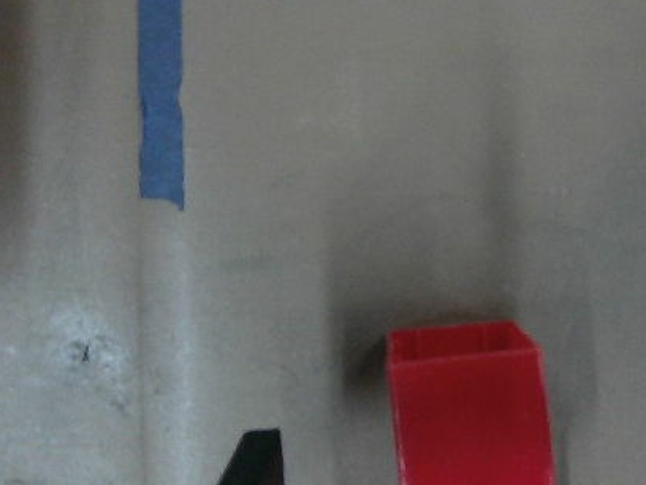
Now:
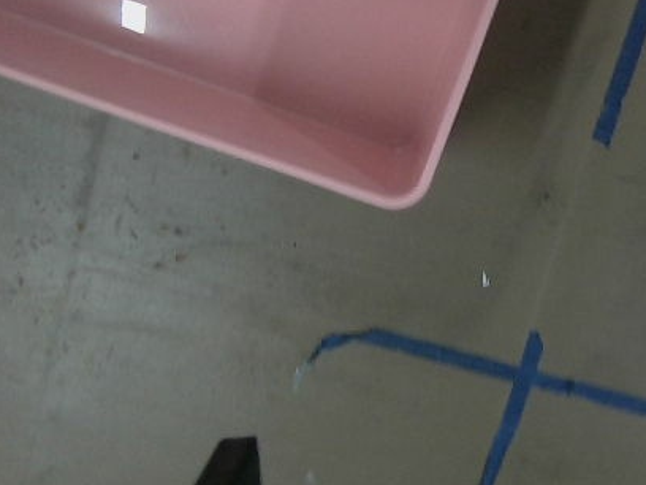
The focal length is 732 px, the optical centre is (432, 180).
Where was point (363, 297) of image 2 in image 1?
out of view
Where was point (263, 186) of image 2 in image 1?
out of view
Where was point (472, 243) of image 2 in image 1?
out of view
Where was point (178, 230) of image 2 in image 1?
out of view
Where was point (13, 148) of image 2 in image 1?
out of view
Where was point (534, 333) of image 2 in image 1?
out of view
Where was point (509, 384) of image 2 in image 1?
out of view
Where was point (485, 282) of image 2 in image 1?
out of view
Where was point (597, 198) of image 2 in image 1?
out of view
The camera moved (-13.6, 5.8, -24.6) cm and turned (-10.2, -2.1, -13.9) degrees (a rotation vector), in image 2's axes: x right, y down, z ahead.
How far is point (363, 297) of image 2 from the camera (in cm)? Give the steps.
Match in image 1: out of view, so can't triangulate
Estimated depth ~ 42.0 cm
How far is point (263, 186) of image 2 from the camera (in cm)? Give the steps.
Match in image 1: out of view, so can't triangulate
Estimated depth ~ 40.8 cm
